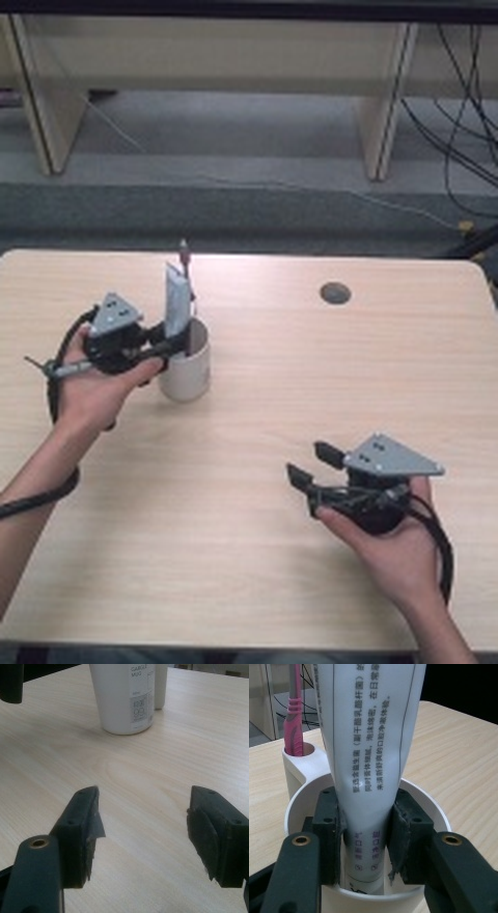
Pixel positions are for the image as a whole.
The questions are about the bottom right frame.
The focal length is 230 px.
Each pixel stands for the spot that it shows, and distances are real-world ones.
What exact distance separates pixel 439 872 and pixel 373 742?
44mm

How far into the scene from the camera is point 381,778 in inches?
3.17

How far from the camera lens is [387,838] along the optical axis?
96 millimetres

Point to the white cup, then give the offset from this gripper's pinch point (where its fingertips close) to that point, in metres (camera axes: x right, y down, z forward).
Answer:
(302,804), offset (-0.028, 0.000, -0.012)

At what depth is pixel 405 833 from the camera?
0.263 ft

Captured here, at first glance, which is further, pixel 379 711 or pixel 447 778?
pixel 447 778

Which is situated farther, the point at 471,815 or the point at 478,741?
the point at 478,741

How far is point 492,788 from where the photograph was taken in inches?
12.47

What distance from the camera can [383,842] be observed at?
0.309ft

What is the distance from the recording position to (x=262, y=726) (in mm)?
1630

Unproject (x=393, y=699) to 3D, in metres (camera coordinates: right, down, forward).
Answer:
(0.006, -0.026, 0.068)

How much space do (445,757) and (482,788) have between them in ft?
0.243

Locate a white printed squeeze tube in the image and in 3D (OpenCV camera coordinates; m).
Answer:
(368, 751), at (-0.002, -0.012, 0.074)

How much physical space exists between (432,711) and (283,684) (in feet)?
4.204

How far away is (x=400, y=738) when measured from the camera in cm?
7.6

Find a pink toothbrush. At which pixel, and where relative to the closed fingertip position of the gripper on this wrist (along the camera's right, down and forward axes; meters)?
(293,717), offset (-0.040, -0.048, 0.008)

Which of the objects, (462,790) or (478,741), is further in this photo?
(478,741)

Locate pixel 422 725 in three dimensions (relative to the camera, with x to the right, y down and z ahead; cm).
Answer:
(9.3, -12.1, 44.8)

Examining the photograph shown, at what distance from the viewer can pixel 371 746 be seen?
0.074m
